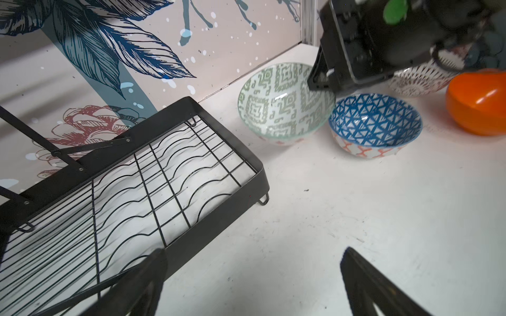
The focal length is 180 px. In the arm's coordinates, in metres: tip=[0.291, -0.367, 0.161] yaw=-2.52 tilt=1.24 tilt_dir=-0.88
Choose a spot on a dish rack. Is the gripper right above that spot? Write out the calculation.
Dish rack: pixel (214, 220)
Spot straight below the gripper: (278, 298)
Error right in the image ≈ -0.063 m
Error up in the image ≈ 0.066 m
Image right, in the arm's axes = (cos(yaw), sin(yaw)) = (cos(-2.52), sin(-2.52)) = (-0.813, -0.582)
Image up, in the arm's axes = (-sin(yaw), cos(yaw)) = (0.582, -0.813)
Move = error right · image right + error up · image up = -0.063 · (-0.813, -0.582) + 0.066 · (0.582, -0.813) = (0.090, -0.017) m
Goal = tip + move = (0.291, -0.367) + (0.090, -0.017) = (0.381, -0.384) m
Distance to move = √(0.090² + (-0.017)²) = 0.092 m
Lined up (within 0.02 m)? 0.092 ≥ 0.02, so no
